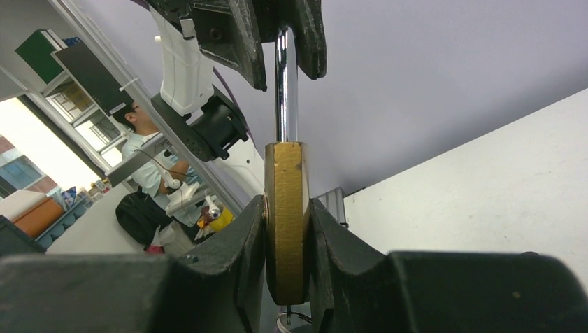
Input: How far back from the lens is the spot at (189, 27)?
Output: 0.289 meters
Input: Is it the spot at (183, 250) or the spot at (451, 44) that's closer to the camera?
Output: the spot at (451, 44)
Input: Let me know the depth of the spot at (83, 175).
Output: 2.761 meters
